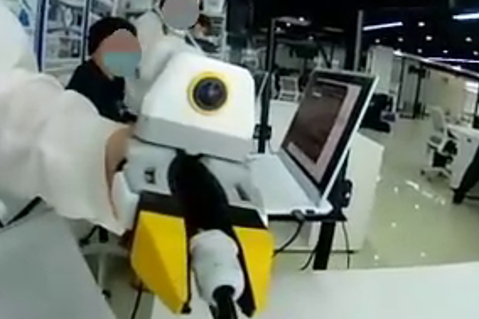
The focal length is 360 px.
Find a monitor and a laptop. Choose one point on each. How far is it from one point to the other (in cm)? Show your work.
Monitor: pixel (324, 127), depth ≈ 68.1 cm
Laptop: pixel (294, 178), depth ≈ 74.2 cm
Gap across the image ≈ 11.3 cm
Depth gap = 74.2 - 68.1 = 6.1 cm
Total distance = sqrt(gap across the image^2 + depth gap^2) = sqrt(11.3^2 + 6.1^2) = 12.8 cm
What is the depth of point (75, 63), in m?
2.776
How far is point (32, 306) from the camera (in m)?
0.277
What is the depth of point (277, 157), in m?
0.885
